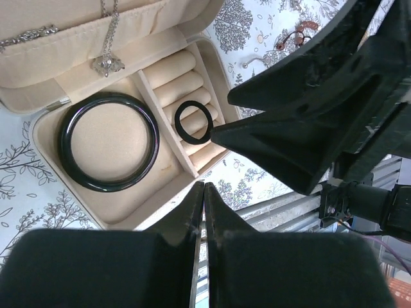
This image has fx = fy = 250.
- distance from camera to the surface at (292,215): 379 mm
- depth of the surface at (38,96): 141 mm
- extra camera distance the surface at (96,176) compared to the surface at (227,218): 100 mm
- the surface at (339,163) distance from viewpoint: 153 mm
